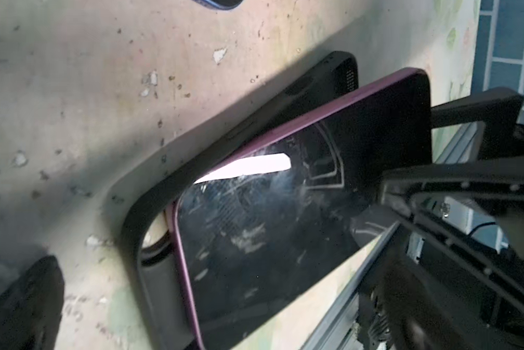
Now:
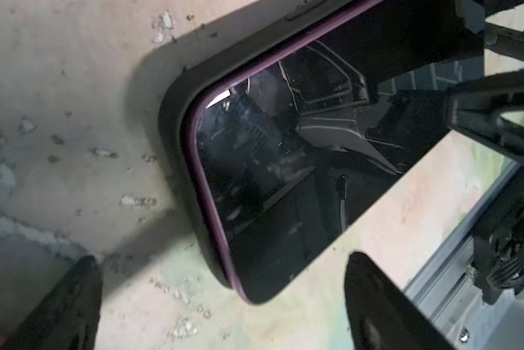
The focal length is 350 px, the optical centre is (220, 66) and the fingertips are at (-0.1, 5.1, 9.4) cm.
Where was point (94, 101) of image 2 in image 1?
[82, 142]
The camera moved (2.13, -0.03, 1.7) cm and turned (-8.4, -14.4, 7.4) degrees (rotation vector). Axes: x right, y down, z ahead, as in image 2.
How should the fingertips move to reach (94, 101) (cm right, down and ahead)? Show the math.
Match in image 1: (82, 142)
Lens distortion: small
Without the rotation = (82, 142) rotated by (8.4, 14.4, -7.4) degrees = (185, 97)
Parallax in x = 185 − 94 = 91 px
Pixels from centre = 185 − 220 = -35 px
Depth = (focal length × move right − pixels from centre × move ahead) ÷ parallax = (350 × 2.13 − (-35) × 1.7) ÷ 91 = (745.5 − (-59.5)) ÷ 91 = 805 ÷ 91 = 8.8 cm
Right of the camera = (x − centre x) × depth ÷ focal length = (94 − 220) × 8.8 ÷ 350 = -3.2 cm
Down from the camera = (y − centre y) × depth ÷ focal length = (101 − 66) × 8.8 ÷ 350 = 0.9 cm
Offset = (right, down, depth) − fingertips = (-3.2, 0.9, 8.8) − (-0.1, 5.1, 9.4) = (-3.1, -4.2, -0.6) cm
Is that point where the fingertips would close? no
